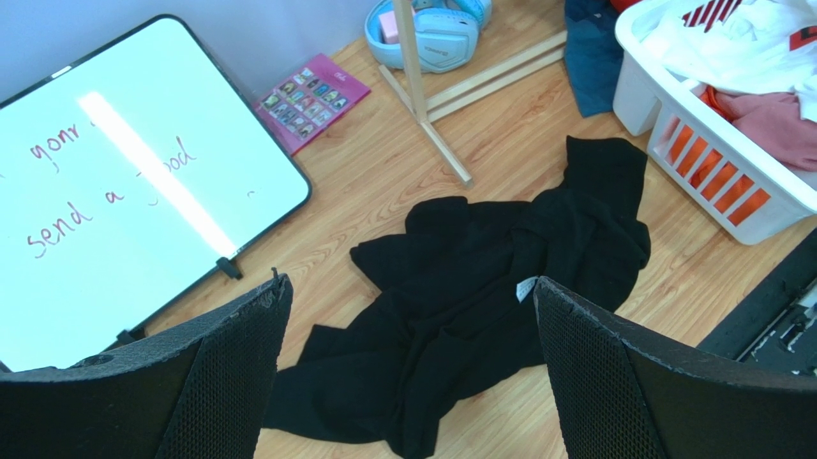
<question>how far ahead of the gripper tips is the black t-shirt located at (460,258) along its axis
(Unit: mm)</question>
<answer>199 mm</answer>
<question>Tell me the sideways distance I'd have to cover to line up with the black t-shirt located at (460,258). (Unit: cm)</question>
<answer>right: 5 cm</answer>
